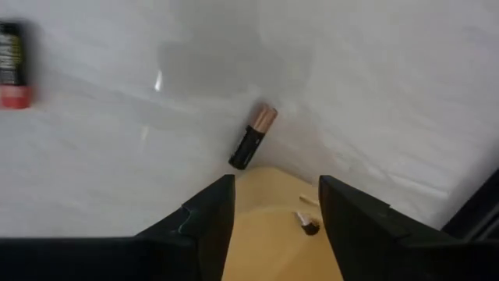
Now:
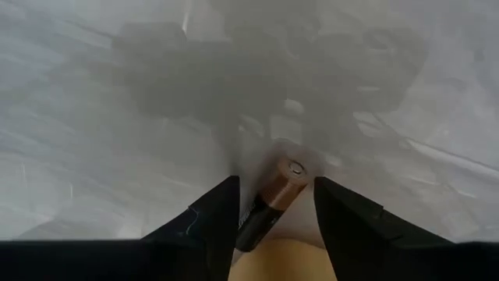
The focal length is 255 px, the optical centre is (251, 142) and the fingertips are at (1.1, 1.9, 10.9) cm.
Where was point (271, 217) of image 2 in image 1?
[255, 138]
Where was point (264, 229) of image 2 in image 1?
[251, 147]
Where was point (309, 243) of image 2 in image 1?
[282, 170]
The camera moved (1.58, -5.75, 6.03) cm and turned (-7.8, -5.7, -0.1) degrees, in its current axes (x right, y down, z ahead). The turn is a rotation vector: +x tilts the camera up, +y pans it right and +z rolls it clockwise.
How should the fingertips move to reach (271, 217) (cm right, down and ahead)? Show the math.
In image 1: (255, 138)
Lens distortion: small
With the camera's turn undone = (255, 138) rotated by (7.8, 5.7, 0.1) degrees = (281, 103)
Shift in y = 103 - 217 = -114 px
Pixels from centre = 103 - 142 = -39 px
Depth = (focal length × move down - pixels from centre × move ahead) / shift = (255 × (-5.75) - (-39) × 6.03) / (-114) = (-1466.25 - (-235.17)) / (-114) = -1231.08 / (-114) = 10.8 cm
Right of the camera = (x - centre x) × depth / focal length = (271 - 251) × 10.8 / 255 = 0.8 cm
Down from the camera = (y - centre y) × depth / focal length = (217 - 142) × 10.8 / 255 = 3.2 cm
From the fingertips = (right, down, depth) - fingertips = (0.8, 3.2, 10.8) - (1.1, 1.9, 10.9) = (-0.3, 1.3, -0.1) cm
Between the fingers? maybe
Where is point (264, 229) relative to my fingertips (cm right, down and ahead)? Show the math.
In image 1: (251, 147)
Lens distortion: small
With the camera's turn undone = (251, 147) rotated by (7.8, 5.7, 0.1) degrees = (277, 112)
Shift in y = 112 - 229 = -117 px
Pixels from centre = 112 - 142 = -30 px
Depth = (focal length × move down - pixels from centre × move ahead) / shift = (255 × (-5.75) - (-30) × 6.03) / (-117) = (-1466.25 - (-180.9)) / (-117) = -1285.35 / (-117) = 11.0 cm
Right of the camera = (x - centre x) × depth / focal length = (264 - 251) × 11.0 / 255 = 0.6 cm
Down from the camera = (y - centre y) × depth / focal length = (229 - 142) × 11.0 / 255 = 3.8 cm
From the fingertips = (right, down, depth) - fingertips = (0.6, 3.8, 11.0) - (1.1, 1.9, 10.9) = (-0.5, 1.9, 0.1) cm
Between the fingers? no
